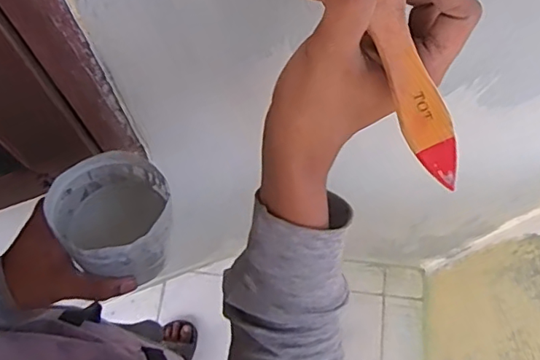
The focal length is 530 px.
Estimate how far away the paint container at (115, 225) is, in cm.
43.4
